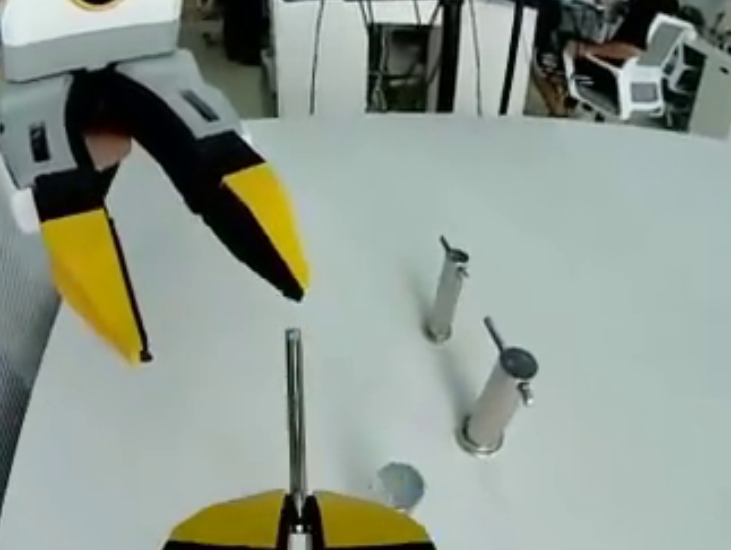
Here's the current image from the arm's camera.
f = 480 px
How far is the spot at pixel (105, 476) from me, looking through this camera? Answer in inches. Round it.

Around 8 inches

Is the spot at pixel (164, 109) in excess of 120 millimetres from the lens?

Yes

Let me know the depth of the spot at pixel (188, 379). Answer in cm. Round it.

Around 26 centimetres

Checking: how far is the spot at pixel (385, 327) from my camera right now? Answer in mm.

Around 305 millimetres

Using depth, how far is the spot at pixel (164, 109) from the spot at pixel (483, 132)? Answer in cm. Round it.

Around 48 centimetres

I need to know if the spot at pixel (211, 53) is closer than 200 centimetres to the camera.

No

